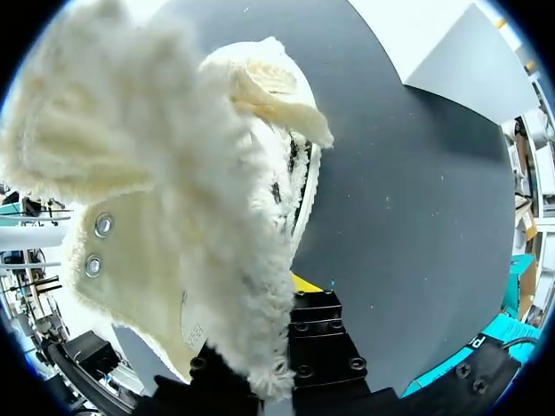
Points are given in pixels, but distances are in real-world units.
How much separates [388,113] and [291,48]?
0.11 m

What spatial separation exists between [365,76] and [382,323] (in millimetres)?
231

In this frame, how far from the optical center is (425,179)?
12.9cm

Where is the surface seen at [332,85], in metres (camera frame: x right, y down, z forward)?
(0.047, -0.107, 0.134)

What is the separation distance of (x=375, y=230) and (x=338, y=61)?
0.527 feet

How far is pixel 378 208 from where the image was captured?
0.426 feet

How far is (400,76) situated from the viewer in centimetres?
13.0

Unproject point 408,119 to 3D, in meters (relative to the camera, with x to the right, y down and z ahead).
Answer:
(0.124, -0.084, 0.131)

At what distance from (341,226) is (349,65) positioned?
154 mm

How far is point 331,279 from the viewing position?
12.9cm

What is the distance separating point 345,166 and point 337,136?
25 millimetres

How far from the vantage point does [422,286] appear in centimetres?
12.5

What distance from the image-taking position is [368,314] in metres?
0.13

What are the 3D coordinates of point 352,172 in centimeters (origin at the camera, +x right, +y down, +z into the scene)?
(5.6, -2.6, 13.1)

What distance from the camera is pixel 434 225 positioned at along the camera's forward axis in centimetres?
12.7

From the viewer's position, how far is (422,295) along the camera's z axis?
125 millimetres

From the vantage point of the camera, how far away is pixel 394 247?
0.13 metres

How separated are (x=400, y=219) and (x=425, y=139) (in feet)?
0.28
